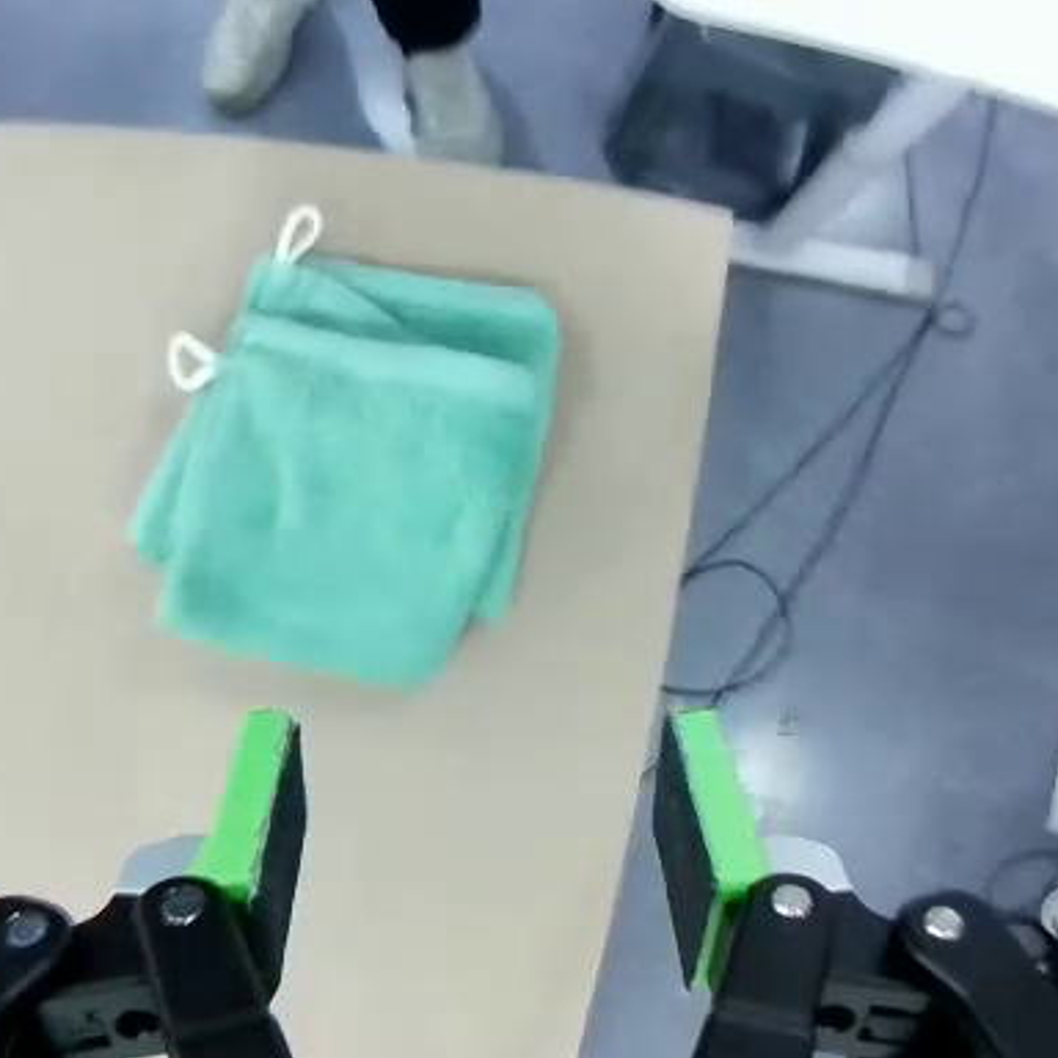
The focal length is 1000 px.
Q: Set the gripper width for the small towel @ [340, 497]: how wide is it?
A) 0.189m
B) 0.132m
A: A
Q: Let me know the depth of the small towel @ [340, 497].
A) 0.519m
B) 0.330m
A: A
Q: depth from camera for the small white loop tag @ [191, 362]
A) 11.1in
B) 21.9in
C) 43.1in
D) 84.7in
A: B
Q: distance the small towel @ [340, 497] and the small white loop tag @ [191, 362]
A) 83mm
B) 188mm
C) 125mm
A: C
